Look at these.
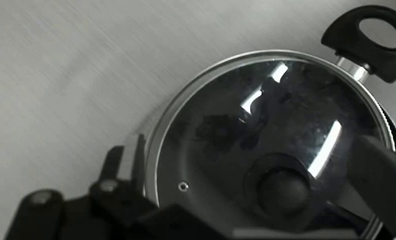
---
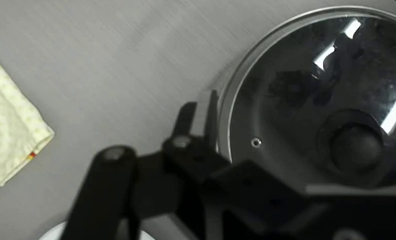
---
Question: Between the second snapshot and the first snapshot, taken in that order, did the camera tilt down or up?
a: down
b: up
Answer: b

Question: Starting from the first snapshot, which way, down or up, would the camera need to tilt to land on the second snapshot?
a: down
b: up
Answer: a

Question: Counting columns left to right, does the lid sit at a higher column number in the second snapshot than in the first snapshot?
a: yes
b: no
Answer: a

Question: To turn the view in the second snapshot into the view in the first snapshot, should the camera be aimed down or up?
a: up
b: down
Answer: a

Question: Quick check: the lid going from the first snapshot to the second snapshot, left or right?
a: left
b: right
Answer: b

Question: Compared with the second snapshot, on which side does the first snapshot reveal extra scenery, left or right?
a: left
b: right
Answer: b

